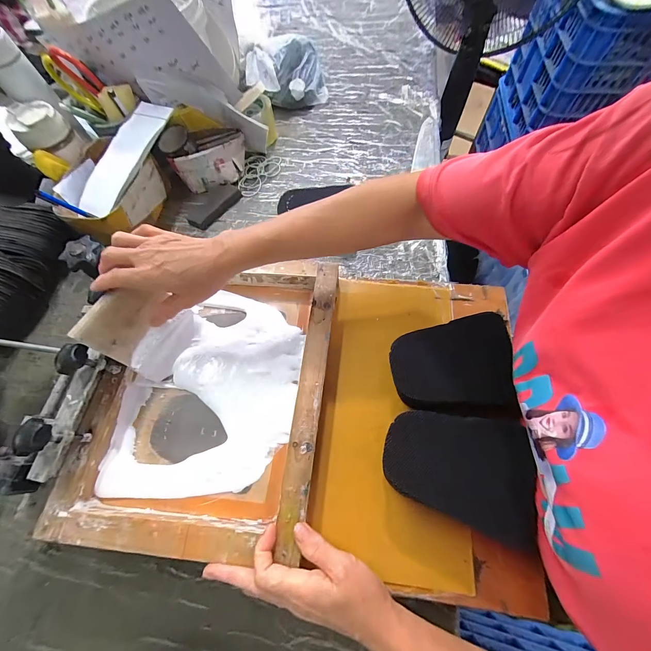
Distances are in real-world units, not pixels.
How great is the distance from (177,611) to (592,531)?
40.9 cm

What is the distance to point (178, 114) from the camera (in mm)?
541

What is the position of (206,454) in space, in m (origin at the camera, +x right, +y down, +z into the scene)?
(-0.139, 0.151, 0.338)

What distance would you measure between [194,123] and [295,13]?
615mm

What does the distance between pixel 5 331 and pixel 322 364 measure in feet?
1.702

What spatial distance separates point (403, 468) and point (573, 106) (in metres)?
0.927

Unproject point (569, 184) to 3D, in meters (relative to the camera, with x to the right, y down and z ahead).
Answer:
(0.173, -0.099, 0.204)

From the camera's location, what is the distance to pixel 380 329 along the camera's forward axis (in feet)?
1.292

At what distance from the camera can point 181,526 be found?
0.288m

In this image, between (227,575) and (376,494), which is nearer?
(227,575)

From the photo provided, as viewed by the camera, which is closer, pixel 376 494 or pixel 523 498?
pixel 523 498

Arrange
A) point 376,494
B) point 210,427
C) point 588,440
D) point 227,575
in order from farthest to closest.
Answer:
point 210,427 > point 376,494 > point 227,575 > point 588,440

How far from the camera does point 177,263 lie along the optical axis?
0.291m

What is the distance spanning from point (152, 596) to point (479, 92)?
1914 millimetres

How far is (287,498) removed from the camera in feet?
0.965

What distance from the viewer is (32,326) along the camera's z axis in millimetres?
481

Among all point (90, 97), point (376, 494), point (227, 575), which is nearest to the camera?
point (227, 575)

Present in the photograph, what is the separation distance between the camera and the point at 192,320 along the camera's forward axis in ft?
1.284

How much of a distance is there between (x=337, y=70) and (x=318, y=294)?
0.687m

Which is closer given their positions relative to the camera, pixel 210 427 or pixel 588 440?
pixel 588 440

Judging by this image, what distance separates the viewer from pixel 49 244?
49.2cm

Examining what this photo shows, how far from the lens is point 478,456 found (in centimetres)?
28.4

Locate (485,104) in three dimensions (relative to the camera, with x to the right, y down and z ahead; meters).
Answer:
(0.768, -1.060, 1.382)
